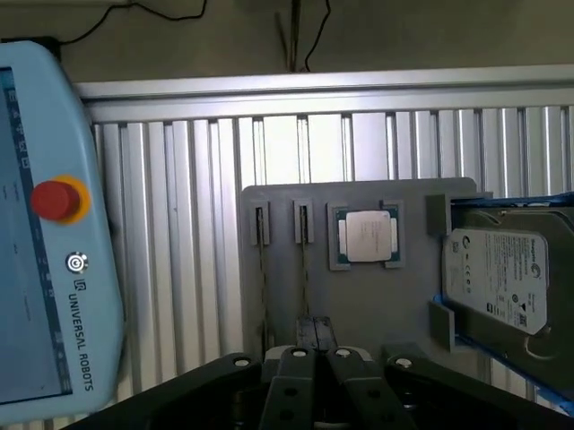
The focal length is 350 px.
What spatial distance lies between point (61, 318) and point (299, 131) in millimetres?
251

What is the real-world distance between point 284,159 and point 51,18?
1.302 metres

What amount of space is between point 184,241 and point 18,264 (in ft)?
0.424

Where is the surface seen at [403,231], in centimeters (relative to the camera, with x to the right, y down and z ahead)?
(9.9, 1.1, 29.9)

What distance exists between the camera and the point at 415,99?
12.58 inches

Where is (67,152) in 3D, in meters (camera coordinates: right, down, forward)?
(-0.170, -0.052, 0.271)

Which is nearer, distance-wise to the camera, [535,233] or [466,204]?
[535,233]

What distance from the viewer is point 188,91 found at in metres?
0.314

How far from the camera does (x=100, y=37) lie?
3.815 feet

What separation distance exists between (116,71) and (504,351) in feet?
4.284

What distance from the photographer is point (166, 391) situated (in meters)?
0.085

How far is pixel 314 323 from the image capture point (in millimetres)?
141

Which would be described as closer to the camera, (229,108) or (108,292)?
(108,292)

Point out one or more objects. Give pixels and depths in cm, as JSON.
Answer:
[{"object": "teach pendant", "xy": [45, 251], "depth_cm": 27.7}, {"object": "grey parts holder", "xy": [359, 313], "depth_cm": 31.0}, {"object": "hard drive", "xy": [502, 278], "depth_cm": 22.5}, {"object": "processor chip", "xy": [368, 237], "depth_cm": 29.6}]

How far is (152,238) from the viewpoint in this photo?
1.046ft

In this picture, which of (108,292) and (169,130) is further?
(169,130)

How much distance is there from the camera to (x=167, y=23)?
1167 millimetres

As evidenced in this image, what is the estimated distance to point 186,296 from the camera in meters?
0.319
